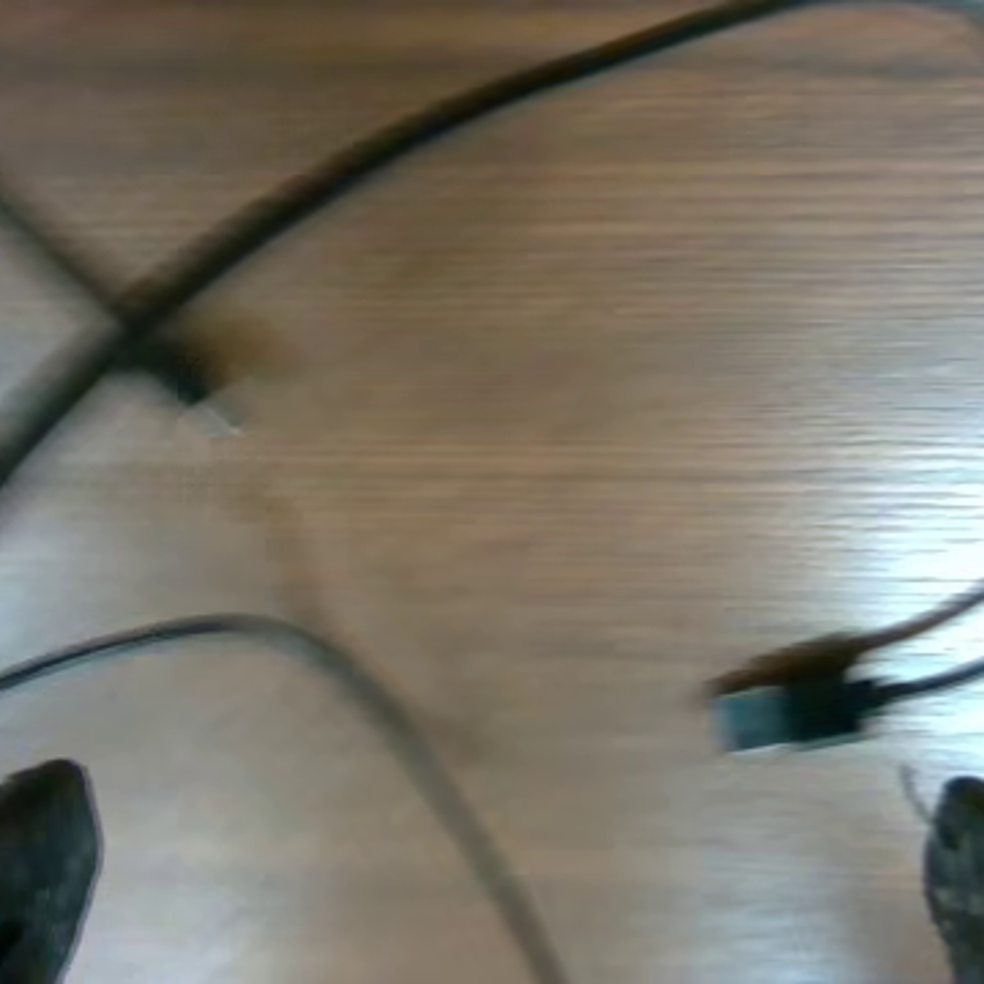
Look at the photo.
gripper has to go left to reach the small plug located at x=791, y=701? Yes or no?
No
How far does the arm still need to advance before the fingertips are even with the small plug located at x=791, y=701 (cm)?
~7.8 cm
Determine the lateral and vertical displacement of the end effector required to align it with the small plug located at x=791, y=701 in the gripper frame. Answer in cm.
5.6 cm right; 4.5 cm down
